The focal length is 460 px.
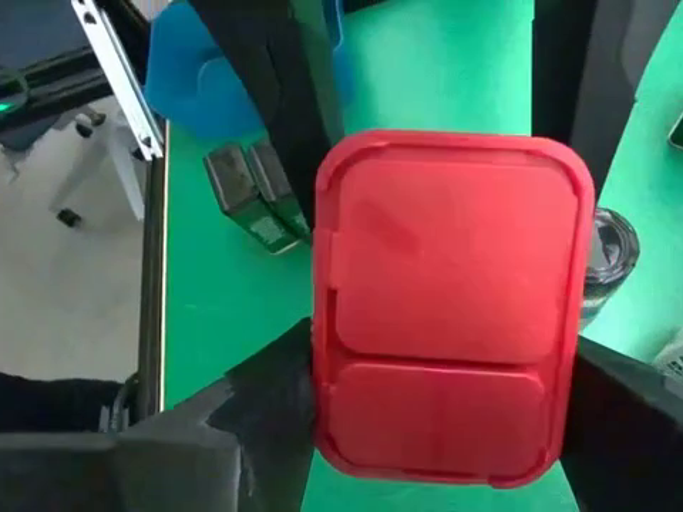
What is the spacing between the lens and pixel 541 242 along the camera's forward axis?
0.074 meters

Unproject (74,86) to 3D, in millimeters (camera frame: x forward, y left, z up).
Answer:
(549, 301, 193)

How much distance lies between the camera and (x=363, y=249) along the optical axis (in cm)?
7.9

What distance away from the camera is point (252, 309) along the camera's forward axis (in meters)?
0.393

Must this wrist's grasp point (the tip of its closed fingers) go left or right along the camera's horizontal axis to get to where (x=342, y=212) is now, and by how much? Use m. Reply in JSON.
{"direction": "left", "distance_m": 0.020}

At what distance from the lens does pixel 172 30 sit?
48.1 cm

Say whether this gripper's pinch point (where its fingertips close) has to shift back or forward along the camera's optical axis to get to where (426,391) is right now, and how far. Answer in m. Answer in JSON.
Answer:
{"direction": "back", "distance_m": 0.026}

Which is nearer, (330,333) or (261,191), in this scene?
(330,333)

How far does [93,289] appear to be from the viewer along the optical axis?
1571 millimetres

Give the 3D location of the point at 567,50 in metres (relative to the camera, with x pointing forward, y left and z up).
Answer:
(0.085, -0.043, 0.040)

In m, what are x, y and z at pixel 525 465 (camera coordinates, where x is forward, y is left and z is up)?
(0.083, -0.035, -0.039)

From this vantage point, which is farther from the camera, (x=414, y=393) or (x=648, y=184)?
(x=648, y=184)

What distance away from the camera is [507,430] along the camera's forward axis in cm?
8.1

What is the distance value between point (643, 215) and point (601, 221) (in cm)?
13.4

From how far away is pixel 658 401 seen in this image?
6.2 centimetres

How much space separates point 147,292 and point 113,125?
4.684 feet

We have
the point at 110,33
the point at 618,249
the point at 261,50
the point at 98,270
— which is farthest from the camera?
the point at 98,270

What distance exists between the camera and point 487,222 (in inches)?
2.95

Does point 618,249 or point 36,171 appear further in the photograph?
point 36,171

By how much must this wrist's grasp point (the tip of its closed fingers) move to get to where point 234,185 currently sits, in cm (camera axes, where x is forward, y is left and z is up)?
(23.1, 9.6, 6.9)

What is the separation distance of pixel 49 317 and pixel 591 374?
5.943ft

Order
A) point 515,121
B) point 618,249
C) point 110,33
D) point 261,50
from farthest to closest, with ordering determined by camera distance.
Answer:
point 110,33 → point 515,121 → point 618,249 → point 261,50

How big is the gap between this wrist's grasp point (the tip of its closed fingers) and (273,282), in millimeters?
300

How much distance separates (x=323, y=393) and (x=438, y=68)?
41.1cm

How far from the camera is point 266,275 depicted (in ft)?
1.319

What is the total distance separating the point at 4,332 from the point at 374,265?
1911 mm
